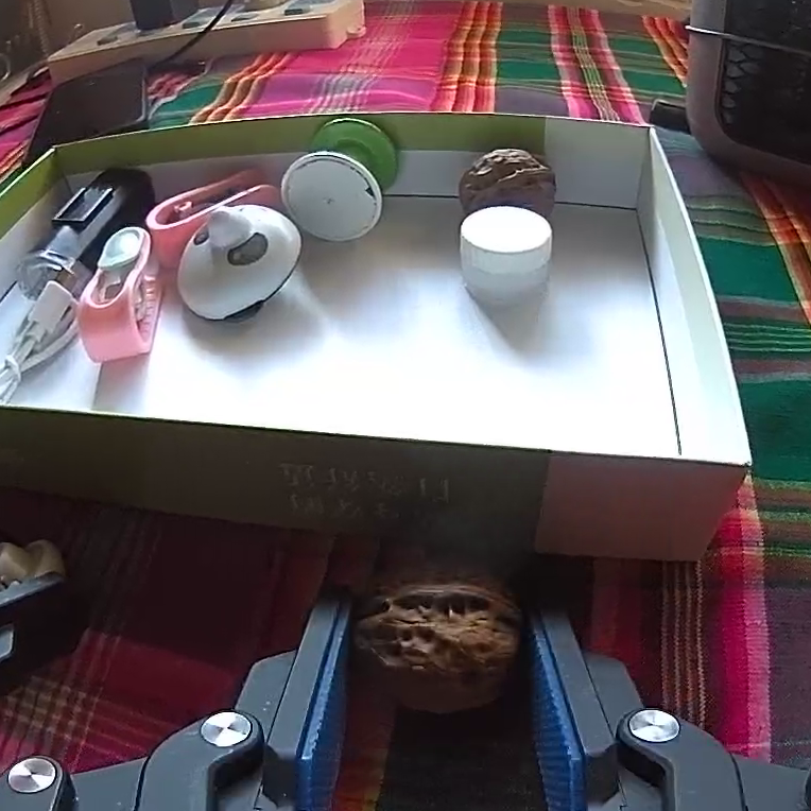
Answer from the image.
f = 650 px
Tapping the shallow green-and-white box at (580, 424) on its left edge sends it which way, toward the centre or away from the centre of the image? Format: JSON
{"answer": "away from the centre"}
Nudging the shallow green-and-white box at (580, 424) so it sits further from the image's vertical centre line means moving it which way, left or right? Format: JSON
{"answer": "right"}
